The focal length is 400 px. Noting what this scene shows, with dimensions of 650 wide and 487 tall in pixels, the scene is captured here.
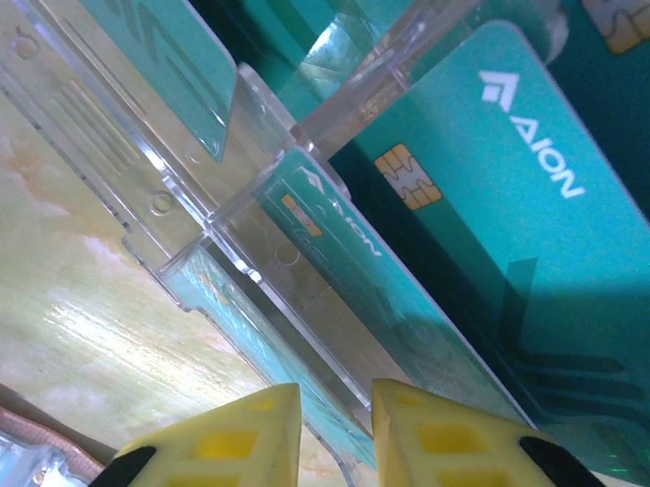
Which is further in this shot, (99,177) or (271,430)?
(99,177)

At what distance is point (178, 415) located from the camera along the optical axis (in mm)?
141

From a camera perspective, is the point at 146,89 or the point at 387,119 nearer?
the point at 387,119

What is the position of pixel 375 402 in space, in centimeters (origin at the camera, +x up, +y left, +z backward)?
(-3.3, -1.0, -8.3)

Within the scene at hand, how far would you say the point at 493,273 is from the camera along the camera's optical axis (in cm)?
6.7

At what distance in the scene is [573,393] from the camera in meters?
0.072

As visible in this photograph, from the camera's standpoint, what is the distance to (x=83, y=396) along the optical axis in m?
0.138

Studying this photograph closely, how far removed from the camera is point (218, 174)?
0.130 meters

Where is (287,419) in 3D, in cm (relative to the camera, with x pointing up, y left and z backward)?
(-3.3, 0.8, -7.5)

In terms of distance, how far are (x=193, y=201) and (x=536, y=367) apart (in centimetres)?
10.8

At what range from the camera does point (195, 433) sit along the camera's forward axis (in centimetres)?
6.9

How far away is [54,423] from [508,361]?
15.1 centimetres

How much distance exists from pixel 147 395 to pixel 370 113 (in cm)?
12.8

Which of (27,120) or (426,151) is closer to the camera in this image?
(426,151)

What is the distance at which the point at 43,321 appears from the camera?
0.438 ft

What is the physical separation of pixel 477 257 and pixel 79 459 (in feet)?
0.498

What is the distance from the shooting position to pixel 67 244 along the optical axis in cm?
13.1

